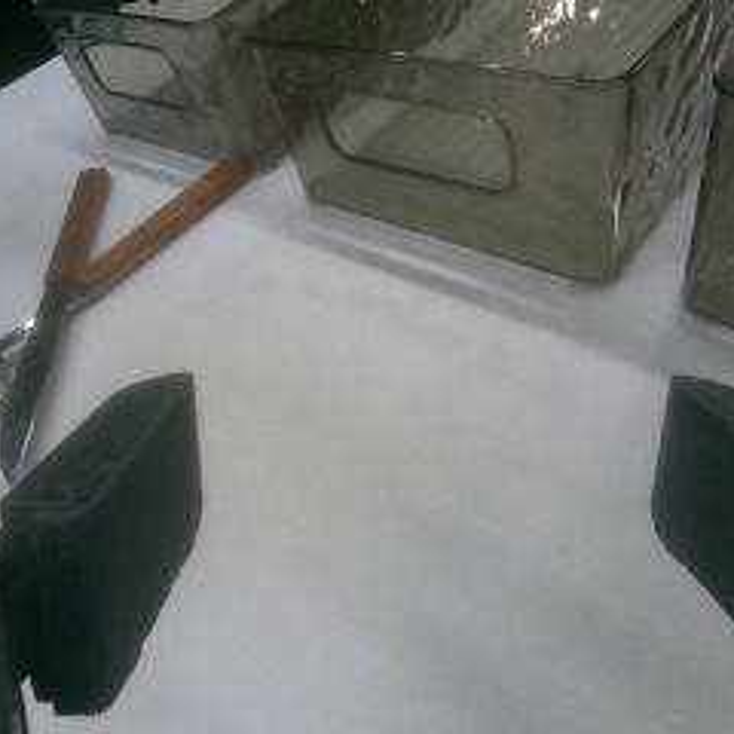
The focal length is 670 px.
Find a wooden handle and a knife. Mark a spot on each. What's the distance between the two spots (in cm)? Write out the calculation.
Wooden handle: at (154, 237), depth ≈ 30.6 cm
Knife: at (84, 282), depth ≈ 29.1 cm
Difference across the image ≈ 3.5 cm
Depth difference = 30.6 - 29.1 = 1.5 cm
Straight-line distance = √(difference across the image² + depth difference²) = √(3.5² + 1.5²) = 3.8 cm
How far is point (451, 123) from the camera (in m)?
0.226
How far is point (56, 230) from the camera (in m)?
0.343
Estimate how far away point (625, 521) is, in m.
0.178
